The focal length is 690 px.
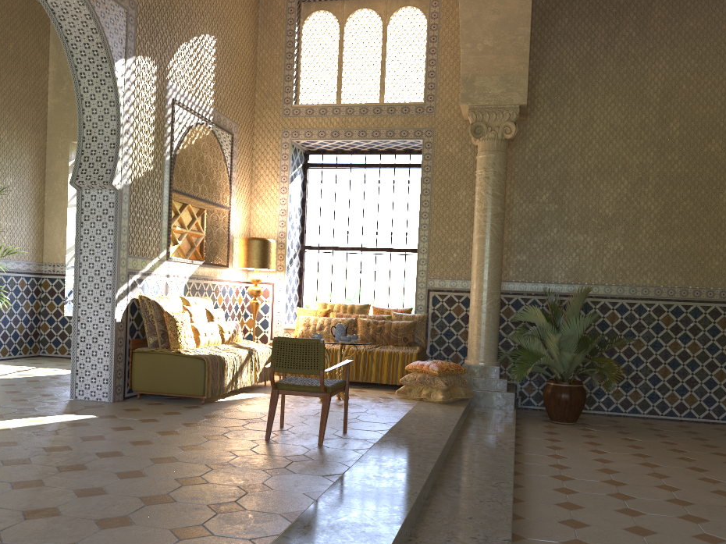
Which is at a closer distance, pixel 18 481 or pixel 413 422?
pixel 18 481

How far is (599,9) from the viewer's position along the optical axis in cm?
1362

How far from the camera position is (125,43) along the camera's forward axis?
33.7 feet

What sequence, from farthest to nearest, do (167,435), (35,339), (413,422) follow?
(35,339), (413,422), (167,435)

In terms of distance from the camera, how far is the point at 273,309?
1481 cm

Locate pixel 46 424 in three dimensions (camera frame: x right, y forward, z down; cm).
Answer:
(-381, 823, 184)

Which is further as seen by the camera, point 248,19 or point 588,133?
point 248,19

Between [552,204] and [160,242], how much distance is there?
7.42 meters

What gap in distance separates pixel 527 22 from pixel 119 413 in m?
9.17

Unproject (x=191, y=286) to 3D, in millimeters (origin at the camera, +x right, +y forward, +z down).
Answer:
(-3074, 12428, 257)

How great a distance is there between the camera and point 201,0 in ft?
41.2

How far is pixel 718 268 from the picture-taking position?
42.3ft

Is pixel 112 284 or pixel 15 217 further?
pixel 15 217

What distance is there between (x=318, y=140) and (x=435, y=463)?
9.18 metres

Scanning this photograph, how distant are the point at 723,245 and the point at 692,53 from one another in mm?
3645

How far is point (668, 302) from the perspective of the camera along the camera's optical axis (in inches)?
514

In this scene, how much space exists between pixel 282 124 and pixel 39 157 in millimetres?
5766

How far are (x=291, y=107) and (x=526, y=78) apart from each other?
4.97 metres

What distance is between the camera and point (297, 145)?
1532cm

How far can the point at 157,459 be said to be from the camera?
6780mm

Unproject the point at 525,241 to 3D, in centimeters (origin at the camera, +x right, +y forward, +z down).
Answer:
(322, 1371, -59)

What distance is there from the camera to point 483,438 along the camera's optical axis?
31.3 ft

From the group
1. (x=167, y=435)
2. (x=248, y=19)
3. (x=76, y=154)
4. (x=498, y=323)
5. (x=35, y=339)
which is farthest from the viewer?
(x=35, y=339)
